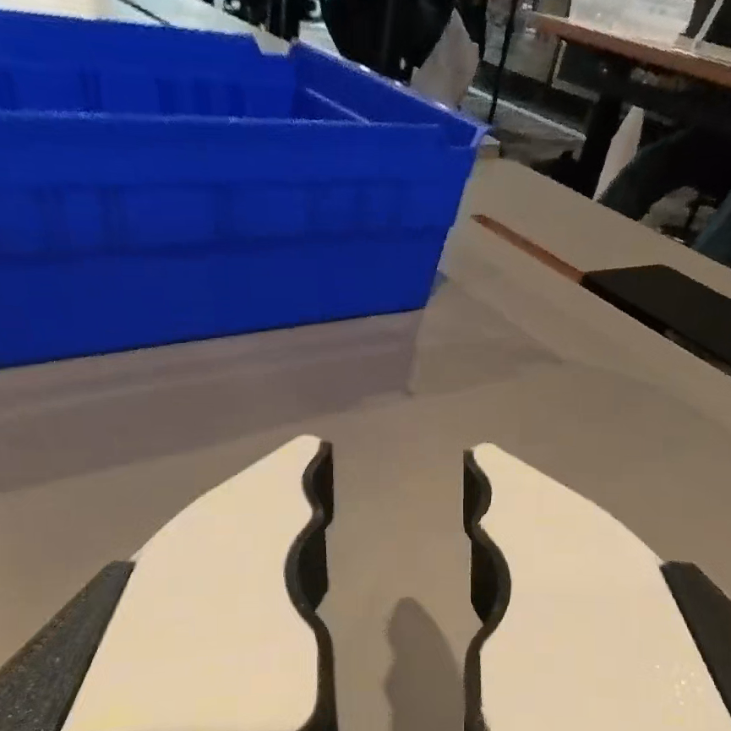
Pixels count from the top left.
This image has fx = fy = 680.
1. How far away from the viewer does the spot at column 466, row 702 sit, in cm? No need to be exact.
18
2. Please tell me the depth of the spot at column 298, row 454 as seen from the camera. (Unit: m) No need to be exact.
0.12
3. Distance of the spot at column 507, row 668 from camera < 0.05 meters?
no
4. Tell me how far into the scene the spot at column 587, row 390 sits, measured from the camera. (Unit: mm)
365
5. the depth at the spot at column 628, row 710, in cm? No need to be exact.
6
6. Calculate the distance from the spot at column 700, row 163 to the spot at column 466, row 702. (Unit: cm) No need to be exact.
232
